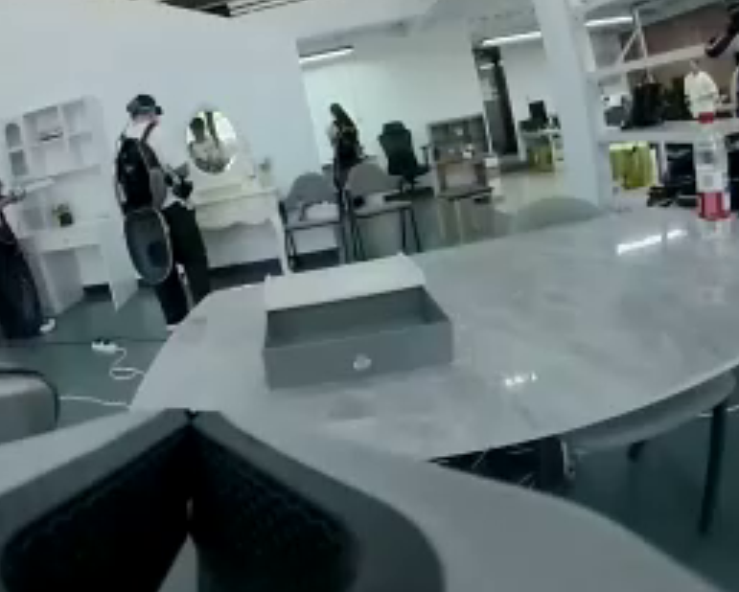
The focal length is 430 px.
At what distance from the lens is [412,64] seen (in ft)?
17.48

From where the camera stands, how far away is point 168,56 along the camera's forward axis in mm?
2997

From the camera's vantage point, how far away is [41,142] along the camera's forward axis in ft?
9.54

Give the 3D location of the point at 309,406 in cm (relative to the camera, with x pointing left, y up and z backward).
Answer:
(6.6, -13.0, -51.8)

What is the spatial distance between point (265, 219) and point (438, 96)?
3.41 meters

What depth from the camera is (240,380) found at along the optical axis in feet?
1.93

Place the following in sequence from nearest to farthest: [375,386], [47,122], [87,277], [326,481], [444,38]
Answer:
[326,481] < [375,386] < [47,122] < [87,277] < [444,38]

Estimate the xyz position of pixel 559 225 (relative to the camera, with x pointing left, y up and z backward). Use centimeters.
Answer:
(-47.6, 15.8, -111.7)

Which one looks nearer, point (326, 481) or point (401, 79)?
point (326, 481)

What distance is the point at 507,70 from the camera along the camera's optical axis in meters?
5.68

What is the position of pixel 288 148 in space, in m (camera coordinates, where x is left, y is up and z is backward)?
(0.623, 1.222, -3.453)

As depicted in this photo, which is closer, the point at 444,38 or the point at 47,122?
the point at 47,122

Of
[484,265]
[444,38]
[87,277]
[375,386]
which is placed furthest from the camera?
[444,38]

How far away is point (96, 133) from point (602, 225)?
11.992 feet

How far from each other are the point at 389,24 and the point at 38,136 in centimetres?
412.6

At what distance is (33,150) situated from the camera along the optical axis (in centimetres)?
291.0

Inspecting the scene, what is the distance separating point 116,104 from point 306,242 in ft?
6.83

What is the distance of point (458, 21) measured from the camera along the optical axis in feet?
17.21

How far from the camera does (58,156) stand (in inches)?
117.74

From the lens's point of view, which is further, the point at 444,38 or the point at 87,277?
the point at 444,38

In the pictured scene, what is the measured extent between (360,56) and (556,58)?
3012 mm

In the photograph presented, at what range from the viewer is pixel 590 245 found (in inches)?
36.53

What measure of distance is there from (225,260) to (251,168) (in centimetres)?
82.5
